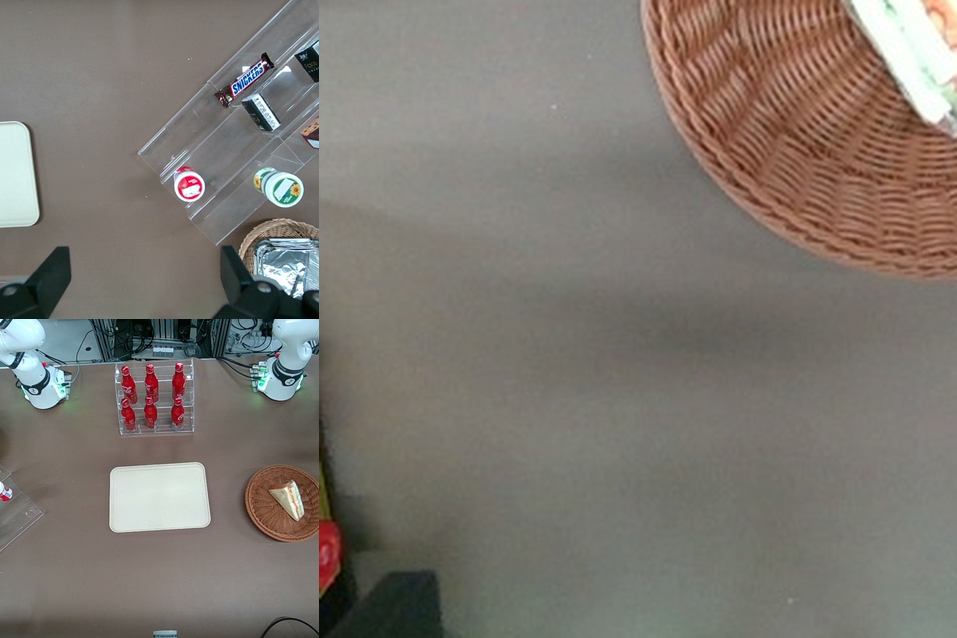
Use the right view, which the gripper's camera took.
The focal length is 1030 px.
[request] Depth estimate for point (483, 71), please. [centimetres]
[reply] about 59.1 cm
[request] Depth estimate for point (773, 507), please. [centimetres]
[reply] about 66.5 cm
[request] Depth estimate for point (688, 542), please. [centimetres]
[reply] about 68.7 cm
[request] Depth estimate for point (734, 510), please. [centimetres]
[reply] about 67.2 cm
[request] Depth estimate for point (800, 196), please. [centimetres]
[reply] about 54.1 cm
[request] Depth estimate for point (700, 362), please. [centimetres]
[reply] about 63.5 cm
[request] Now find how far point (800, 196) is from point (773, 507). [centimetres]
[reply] about 22.5 cm
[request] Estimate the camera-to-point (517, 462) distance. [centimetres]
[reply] about 68.8 cm
